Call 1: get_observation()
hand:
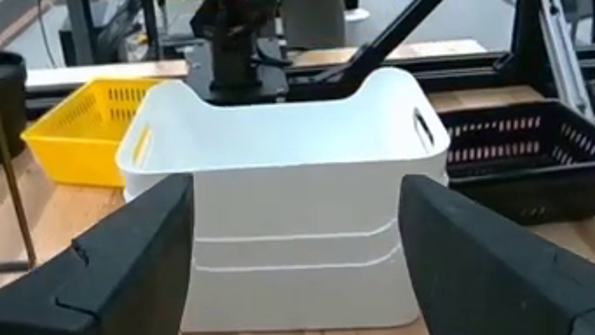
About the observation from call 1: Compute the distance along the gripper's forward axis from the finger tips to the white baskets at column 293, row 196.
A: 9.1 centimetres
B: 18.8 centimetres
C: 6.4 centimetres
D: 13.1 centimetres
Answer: B
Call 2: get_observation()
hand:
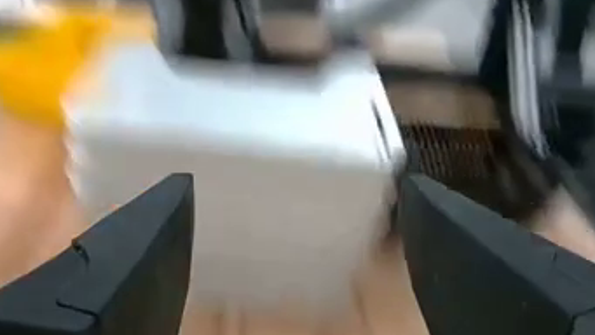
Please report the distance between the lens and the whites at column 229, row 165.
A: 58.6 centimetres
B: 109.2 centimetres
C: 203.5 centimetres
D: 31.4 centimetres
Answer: D
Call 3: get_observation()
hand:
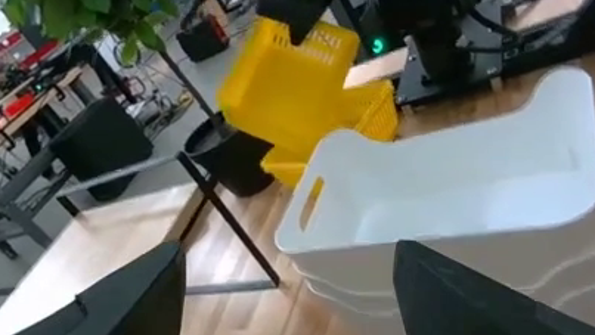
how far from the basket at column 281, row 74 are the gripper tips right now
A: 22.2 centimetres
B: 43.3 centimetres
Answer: B
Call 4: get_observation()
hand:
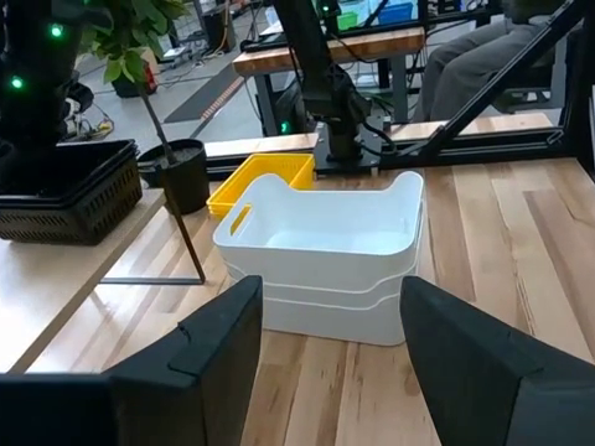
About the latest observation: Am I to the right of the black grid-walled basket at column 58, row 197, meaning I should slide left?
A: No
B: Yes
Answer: B
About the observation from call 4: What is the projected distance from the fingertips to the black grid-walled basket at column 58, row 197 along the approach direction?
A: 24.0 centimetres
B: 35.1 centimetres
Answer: A
